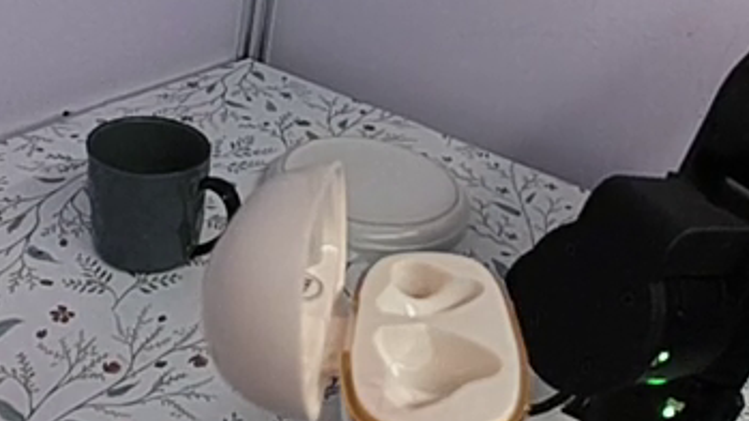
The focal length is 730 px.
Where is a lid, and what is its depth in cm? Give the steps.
Location: (275, 273)
Opposite edges: (202, 293), (338, 293)
Size in pixels = 338 − 202 = 136 px
Real size ≈ 1.6 cm
Distance from the camera = focal length × real size ÷ size in pixels = 730 × 1.6 ÷ 136 = 8.6 cm
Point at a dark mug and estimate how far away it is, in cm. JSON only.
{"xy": [151, 183], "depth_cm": 45.6}
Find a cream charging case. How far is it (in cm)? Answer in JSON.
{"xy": [423, 353], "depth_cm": 8.4}
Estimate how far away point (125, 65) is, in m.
0.774
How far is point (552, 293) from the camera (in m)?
0.232
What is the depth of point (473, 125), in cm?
86.8
